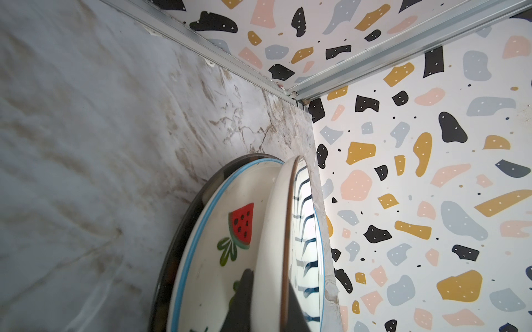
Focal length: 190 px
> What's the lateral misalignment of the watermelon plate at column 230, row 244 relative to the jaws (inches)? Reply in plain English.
The arm's lateral step to align the jaws with the watermelon plate at column 230, row 244 is 0.9 in left.
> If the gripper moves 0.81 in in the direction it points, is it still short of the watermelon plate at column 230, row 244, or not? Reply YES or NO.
YES
